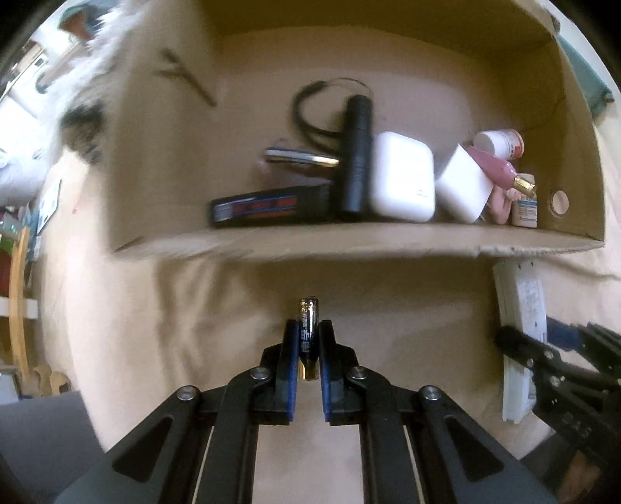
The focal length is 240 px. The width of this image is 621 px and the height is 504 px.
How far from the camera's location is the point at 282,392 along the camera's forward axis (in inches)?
2.73

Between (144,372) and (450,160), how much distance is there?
239 millimetres

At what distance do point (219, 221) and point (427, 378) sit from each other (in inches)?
5.99

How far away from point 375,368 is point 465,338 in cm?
6.5

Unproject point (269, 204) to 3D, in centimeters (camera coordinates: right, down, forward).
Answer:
(-1.9, -2.9, 11.4)

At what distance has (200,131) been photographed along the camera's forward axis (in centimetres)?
13.4

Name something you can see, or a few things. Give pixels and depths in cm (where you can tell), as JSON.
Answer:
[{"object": "beige blanket", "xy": [217, 310], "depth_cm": 13.1}, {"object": "remote", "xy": [520, 310]}, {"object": "black torch", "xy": [357, 155], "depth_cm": 10.8}, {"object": "small battery", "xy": [309, 333], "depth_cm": 10.4}, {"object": "dark flat stick", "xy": [268, 204], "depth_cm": 11.5}]

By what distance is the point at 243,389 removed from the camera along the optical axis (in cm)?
6.6

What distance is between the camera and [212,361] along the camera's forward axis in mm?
125

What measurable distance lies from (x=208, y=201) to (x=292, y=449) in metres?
0.164

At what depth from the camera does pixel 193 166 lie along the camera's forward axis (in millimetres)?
134

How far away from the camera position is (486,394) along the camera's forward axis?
0.384 feet

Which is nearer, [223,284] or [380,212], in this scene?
[380,212]

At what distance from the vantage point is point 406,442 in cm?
4.4

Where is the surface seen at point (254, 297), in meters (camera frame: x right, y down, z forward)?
(-0.030, 0.019, 0.132)

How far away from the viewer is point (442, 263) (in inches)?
5.32
